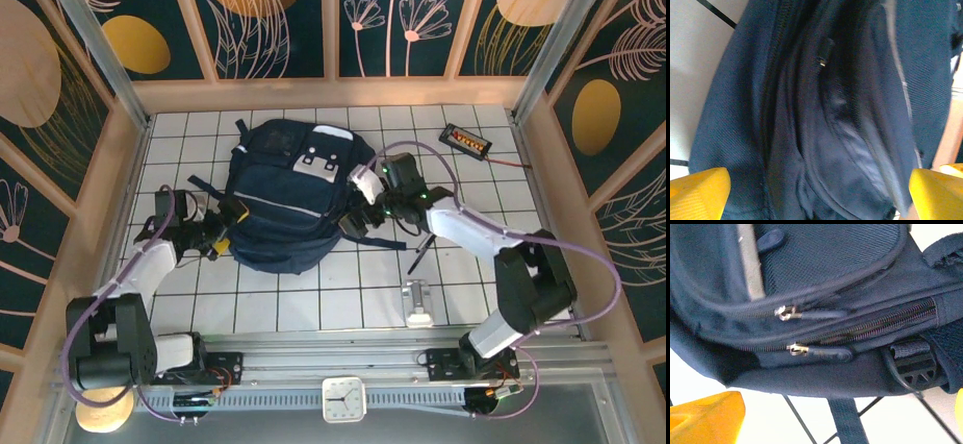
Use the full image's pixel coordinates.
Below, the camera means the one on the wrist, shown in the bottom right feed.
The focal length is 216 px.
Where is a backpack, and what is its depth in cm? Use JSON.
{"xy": [828, 254], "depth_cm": 14.3}
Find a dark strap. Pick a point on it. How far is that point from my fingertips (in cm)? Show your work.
Where the fingertips would meet: pixel (849, 401), depth ≈ 9.3 cm
Dark strap: pixel (847, 423), depth ≈ 19.4 cm
Ahead = object depth - fingertip depth = 19.4 - 9.3 = 10.1 cm
Right of the fingertips ≈ 0.1 cm
Down from the fingertips ≈ 5.8 cm
Straight-line distance = √(ahead² + right² + down²) = √(10.1² + 0.1² + 5.8²) = 11.6 cm
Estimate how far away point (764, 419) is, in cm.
20.4
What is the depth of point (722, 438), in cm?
7.8
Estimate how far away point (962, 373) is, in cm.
14.7
